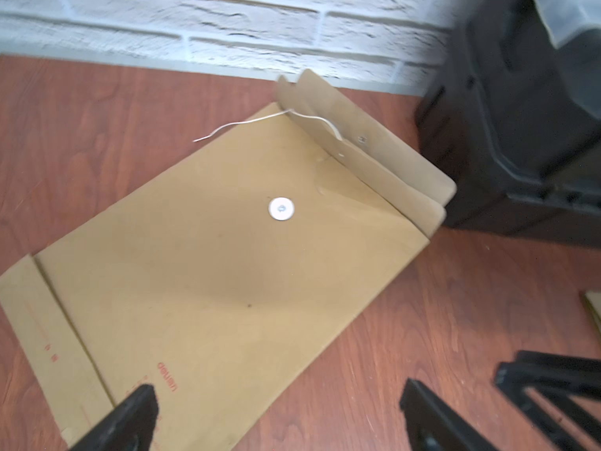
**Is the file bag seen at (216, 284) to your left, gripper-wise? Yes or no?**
yes

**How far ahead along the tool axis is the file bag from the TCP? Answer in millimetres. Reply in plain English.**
The approach depth from the fingertips to the file bag is about 151 millimeters.

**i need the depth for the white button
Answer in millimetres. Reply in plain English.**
Along the camera's viewing axis, the white button is 288 millimeters out.

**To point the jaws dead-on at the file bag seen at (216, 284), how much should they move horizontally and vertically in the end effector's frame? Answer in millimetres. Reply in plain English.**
The sideways and vertical offset from the gripper's axis to the file bag seen at (216, 284) is 64 millimeters left and 63 millimeters down.

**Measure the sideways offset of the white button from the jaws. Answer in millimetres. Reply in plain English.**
The TCP must translate sideways to align with the white button, by 2 millimeters left.

